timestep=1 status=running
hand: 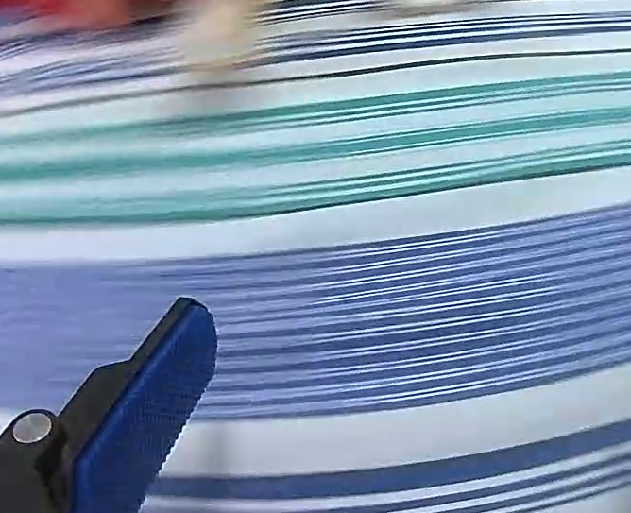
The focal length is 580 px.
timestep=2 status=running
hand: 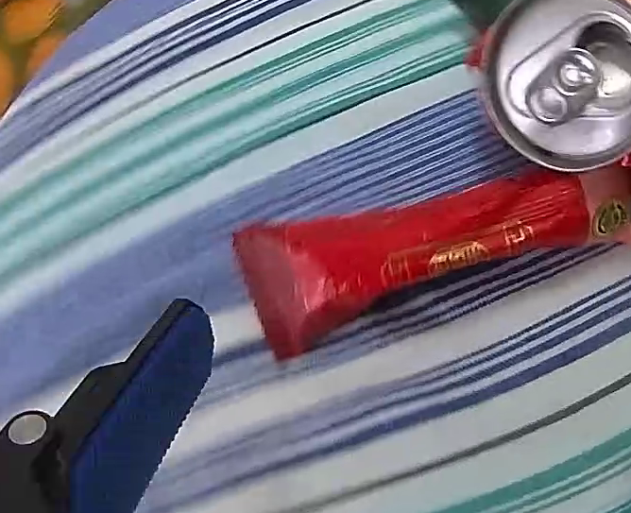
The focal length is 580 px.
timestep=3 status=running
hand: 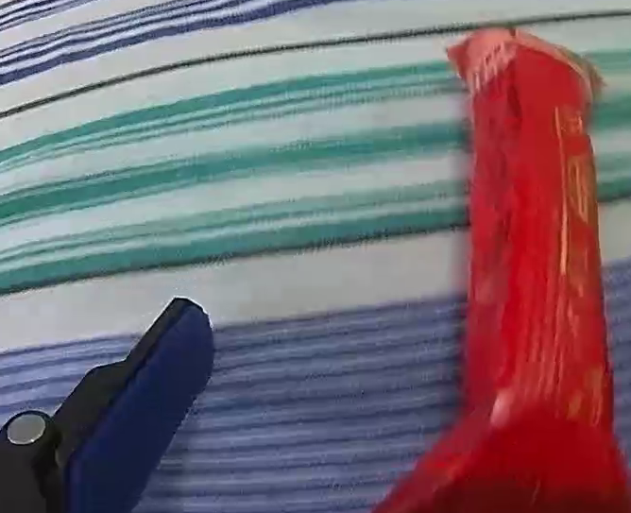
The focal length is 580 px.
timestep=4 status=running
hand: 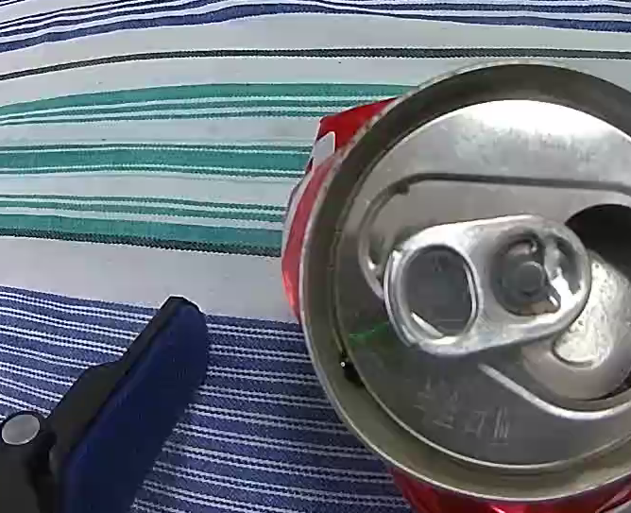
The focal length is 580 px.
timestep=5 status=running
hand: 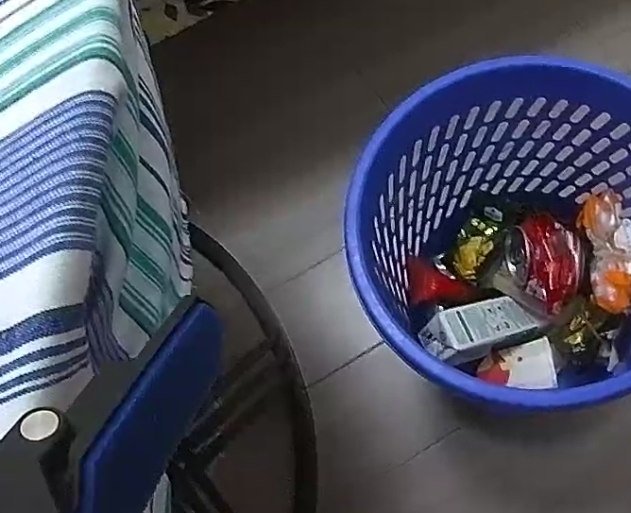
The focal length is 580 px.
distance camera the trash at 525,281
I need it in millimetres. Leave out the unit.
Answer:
482
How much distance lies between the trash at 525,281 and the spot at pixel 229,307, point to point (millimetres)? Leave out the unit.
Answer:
322
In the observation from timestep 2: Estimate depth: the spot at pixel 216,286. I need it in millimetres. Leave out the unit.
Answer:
207
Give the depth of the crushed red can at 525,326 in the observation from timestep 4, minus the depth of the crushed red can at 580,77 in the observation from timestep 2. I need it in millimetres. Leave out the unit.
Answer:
-75
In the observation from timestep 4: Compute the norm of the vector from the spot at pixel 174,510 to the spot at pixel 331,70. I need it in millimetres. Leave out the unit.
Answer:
115
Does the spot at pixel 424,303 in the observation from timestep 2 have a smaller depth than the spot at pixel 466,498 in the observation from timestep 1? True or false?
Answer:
false
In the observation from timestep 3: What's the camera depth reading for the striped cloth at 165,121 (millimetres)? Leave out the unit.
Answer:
151
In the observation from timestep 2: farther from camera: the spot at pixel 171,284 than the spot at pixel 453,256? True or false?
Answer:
true
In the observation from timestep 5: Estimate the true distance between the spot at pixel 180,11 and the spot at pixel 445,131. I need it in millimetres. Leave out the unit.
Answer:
369
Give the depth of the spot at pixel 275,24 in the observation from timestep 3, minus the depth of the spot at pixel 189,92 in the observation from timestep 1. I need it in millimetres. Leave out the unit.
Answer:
-57
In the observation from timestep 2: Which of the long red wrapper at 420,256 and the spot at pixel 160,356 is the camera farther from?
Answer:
long red wrapper at 420,256
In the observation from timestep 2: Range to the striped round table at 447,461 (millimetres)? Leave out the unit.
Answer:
157
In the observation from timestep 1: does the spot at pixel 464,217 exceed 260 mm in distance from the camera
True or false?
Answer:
false
